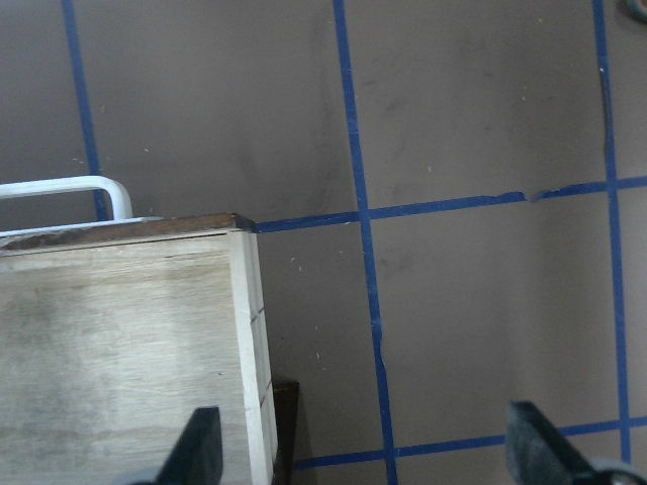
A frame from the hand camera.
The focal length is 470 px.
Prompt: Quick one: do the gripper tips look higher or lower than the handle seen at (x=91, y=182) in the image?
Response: lower

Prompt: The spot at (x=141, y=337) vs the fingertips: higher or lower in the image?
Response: higher

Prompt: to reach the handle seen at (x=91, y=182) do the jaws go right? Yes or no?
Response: no

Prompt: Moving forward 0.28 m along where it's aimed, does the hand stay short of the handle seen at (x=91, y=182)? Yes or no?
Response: no

